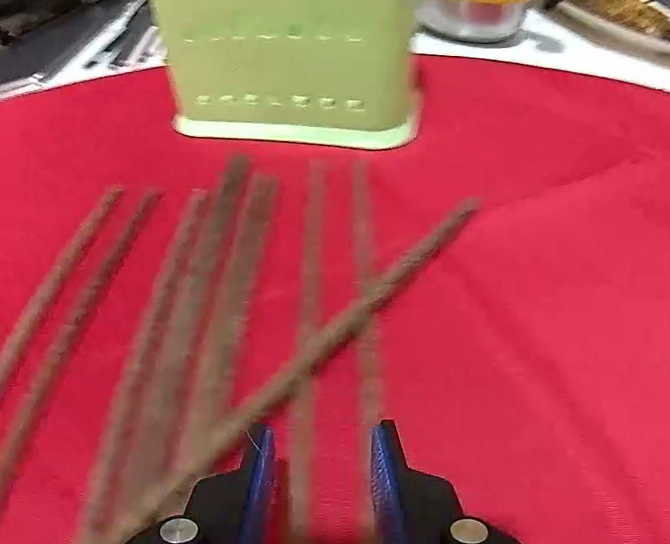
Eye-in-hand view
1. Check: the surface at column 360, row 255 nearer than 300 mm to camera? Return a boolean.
true
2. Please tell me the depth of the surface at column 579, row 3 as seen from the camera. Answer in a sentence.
The camera sees the surface at column 579, row 3 at a depth of 397 mm.
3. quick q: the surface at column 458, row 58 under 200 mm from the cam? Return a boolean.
false
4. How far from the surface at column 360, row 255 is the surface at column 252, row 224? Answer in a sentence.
A straight line from the surface at column 252, row 224 to the surface at column 360, row 255 would be 51 mm long.
